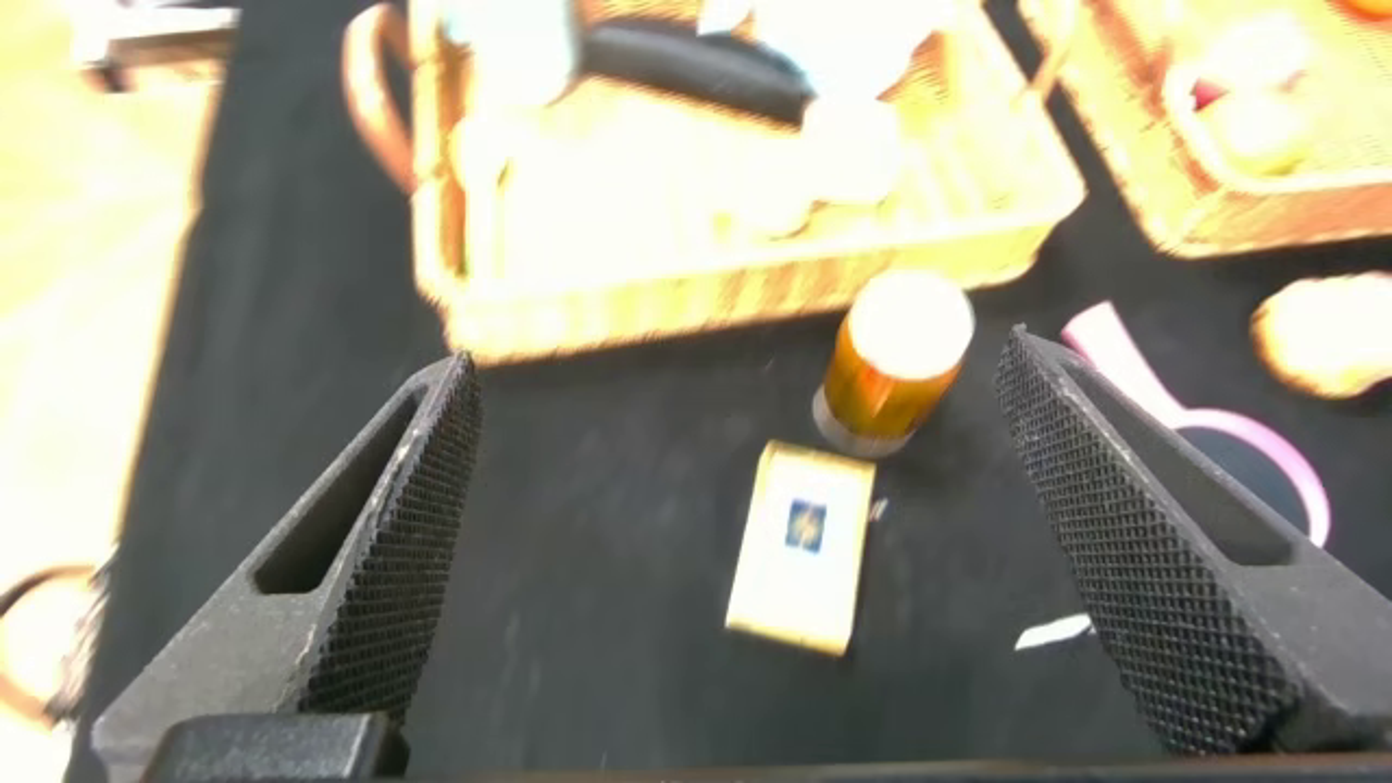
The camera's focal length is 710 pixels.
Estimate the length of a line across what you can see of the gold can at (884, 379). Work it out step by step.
Physical size ≈ 11.2 cm
Endpoints: (848, 452), (937, 275)
Apparent size = sqrt((937 - 848)^2 + (452 - 275)^2) = 198 px
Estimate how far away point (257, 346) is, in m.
0.444
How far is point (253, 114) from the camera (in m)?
0.542
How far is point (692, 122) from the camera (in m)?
0.543
